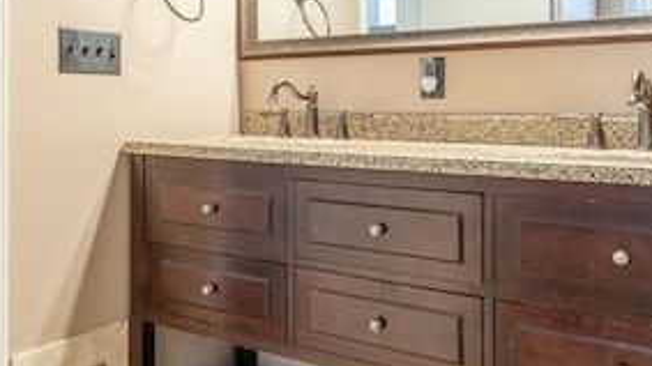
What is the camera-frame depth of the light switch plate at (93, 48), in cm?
179.4
